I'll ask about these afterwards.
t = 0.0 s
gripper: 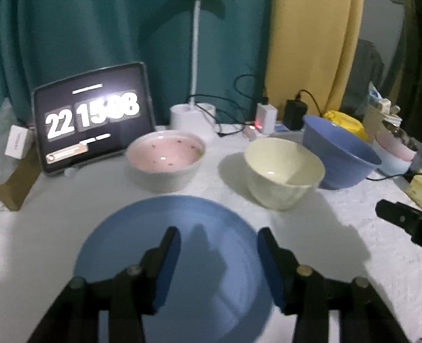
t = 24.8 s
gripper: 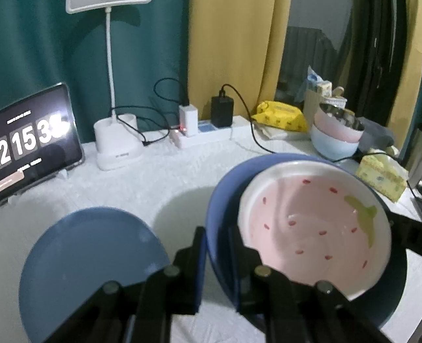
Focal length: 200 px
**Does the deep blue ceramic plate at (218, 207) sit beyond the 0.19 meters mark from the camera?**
No

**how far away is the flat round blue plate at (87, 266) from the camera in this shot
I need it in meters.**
Roughly 0.182 meters

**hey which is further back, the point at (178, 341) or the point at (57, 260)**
The point at (57, 260)

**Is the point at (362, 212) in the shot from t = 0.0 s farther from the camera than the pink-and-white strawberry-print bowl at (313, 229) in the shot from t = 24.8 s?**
Yes

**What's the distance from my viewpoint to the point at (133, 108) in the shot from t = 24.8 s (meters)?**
Roughly 0.406 meters

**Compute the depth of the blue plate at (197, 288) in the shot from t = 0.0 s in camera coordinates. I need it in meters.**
Roughly 0.178 meters

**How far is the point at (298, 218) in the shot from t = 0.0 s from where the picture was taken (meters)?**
Roughly 0.262 meters

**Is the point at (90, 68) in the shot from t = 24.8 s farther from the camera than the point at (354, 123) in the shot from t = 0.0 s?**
No

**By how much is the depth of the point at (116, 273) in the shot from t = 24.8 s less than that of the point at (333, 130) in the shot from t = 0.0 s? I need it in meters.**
0.165 meters

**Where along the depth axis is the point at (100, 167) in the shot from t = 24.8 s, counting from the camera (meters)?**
Roughly 0.348 meters

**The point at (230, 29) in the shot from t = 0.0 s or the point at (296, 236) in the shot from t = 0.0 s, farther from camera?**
The point at (230, 29) in the shot from t = 0.0 s

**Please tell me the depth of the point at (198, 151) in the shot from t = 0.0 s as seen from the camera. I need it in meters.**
Roughly 0.318 meters

